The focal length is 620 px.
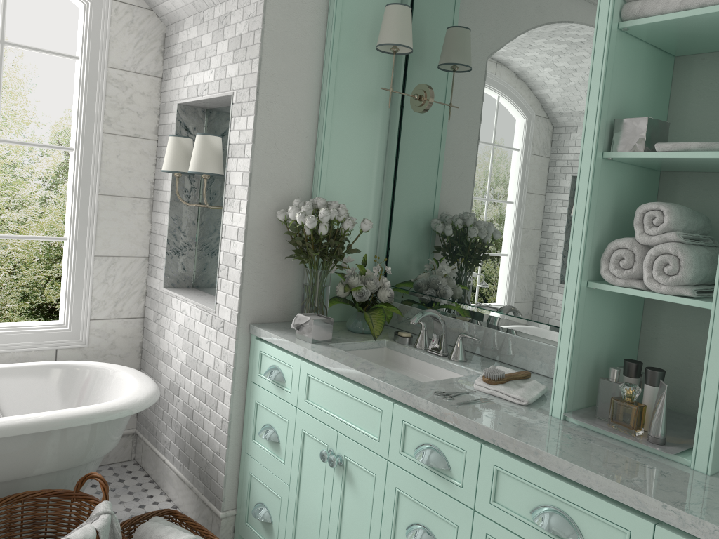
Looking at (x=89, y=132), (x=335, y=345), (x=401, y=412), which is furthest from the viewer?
(x=89, y=132)

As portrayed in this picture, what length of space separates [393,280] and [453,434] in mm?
1386

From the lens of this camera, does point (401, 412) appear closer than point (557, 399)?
No

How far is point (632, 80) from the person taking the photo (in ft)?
6.69

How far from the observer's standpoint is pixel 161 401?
3661 mm

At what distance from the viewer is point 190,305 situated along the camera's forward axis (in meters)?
3.40

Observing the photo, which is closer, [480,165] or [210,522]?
[480,165]

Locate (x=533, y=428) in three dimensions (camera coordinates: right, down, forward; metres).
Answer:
(0.53, 0.57, 1.90)

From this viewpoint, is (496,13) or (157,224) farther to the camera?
(157,224)

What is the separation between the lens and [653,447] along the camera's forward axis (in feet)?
5.75

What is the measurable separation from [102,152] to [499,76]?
7.62ft

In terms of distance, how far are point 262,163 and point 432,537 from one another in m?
1.78

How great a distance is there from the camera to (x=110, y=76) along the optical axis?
12.0ft

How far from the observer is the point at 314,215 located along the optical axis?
278 centimetres

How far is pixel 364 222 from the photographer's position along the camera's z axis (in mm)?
2885

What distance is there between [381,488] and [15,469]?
5.16 feet

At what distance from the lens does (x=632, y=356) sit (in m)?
2.24

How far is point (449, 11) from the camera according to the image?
305cm

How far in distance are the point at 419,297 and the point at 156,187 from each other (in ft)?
6.00

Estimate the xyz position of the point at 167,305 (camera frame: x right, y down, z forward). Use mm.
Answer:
(-1126, 366, 3649)

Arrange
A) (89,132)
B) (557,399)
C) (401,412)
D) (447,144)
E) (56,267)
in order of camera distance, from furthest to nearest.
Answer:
1. (56,267)
2. (89,132)
3. (447,144)
4. (401,412)
5. (557,399)

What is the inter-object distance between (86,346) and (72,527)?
1378 millimetres

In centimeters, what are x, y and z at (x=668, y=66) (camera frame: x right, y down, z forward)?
(108, -62, 218)
